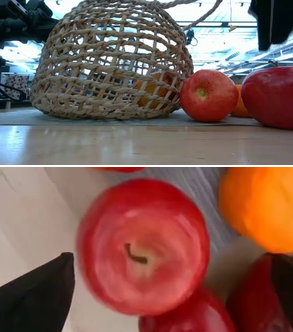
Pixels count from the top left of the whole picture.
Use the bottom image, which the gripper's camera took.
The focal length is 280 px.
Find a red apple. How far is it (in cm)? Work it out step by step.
Location: (142, 246)
Endpoints: (143, 179), (143, 314)
Span in the image = 314 - 179 = 135 px
Physical span ~ 7.0 cm
Depth = focal length * physical span / span in the image = 280 * 7.0 / 135 = 14.5 cm
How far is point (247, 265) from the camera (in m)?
0.22
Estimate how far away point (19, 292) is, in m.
0.07
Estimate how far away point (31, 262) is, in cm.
19.4
